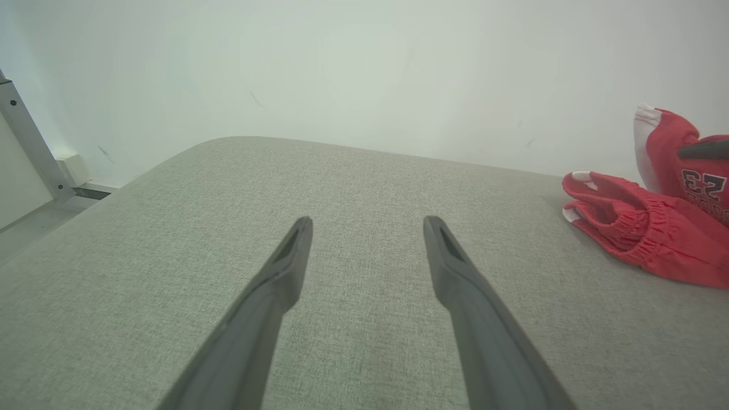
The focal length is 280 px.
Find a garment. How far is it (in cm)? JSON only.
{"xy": [654, 231], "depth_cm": 22.2}
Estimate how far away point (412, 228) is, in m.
0.27
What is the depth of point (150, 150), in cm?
70.0
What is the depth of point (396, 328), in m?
0.19
